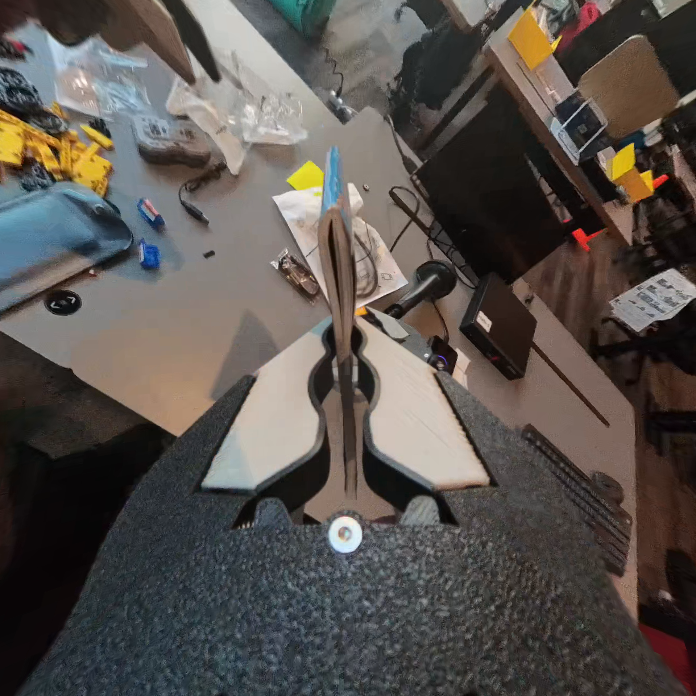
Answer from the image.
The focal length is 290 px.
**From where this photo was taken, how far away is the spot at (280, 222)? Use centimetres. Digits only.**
46.5

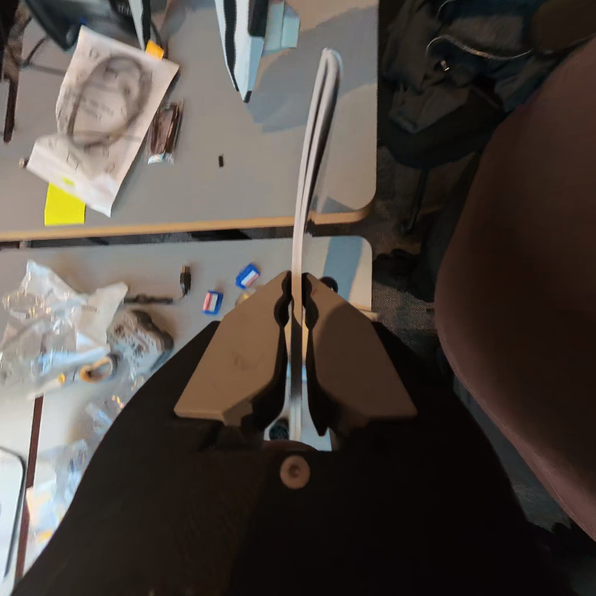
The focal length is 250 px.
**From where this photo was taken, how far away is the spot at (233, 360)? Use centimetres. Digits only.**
7.9

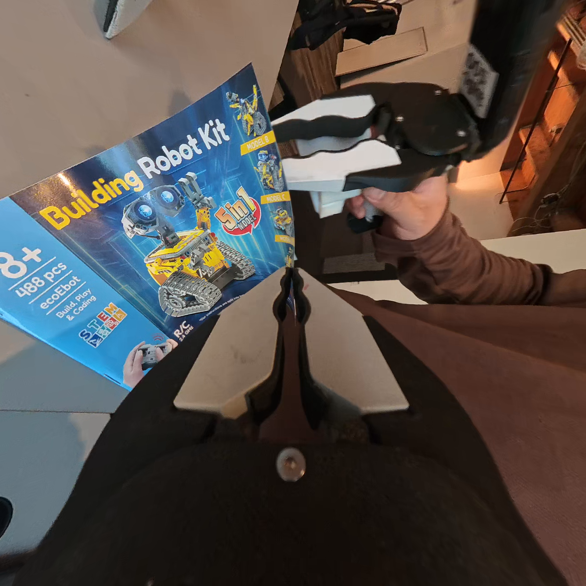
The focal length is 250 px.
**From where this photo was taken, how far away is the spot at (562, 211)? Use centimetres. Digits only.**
392.0

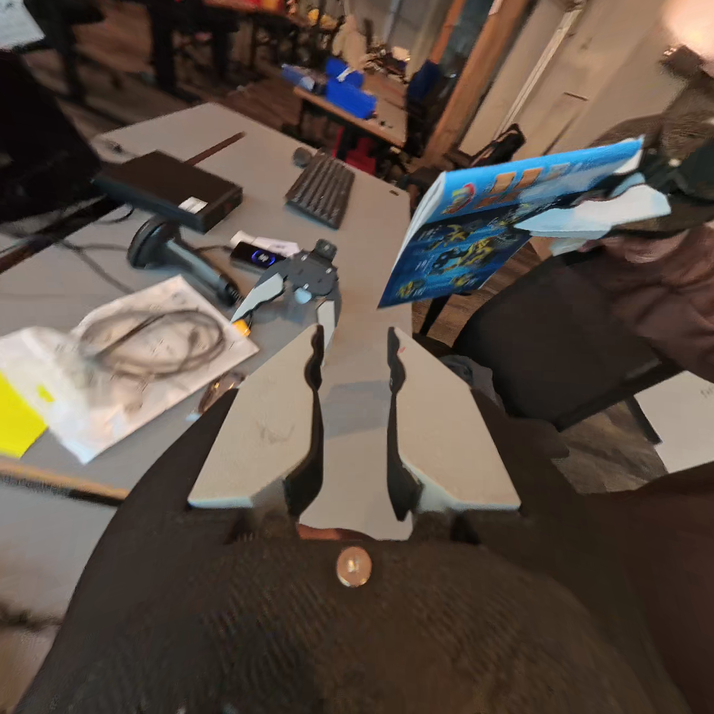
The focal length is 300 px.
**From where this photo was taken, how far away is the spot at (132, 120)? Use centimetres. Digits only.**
227.8

